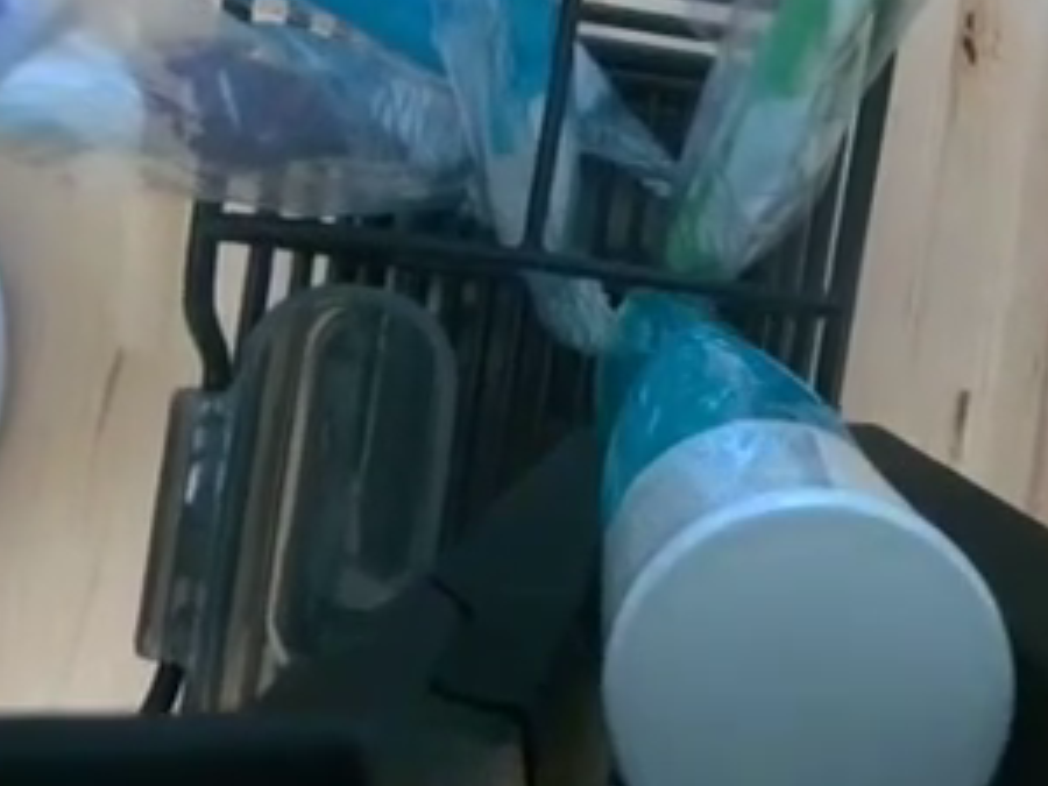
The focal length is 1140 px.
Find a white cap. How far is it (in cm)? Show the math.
Location: (808, 658)
Opposite edges: (606, 684), (1011, 684)
Span in the image = 1011 − 606 = 405 px
Physical span ≈ 2.4 cm
Distance from the camera = focal length × physical span / span in the image = 1140 × 2.4 / 405 = 6.8 cm
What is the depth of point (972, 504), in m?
0.088
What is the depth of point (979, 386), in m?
0.221
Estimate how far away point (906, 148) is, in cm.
22.1
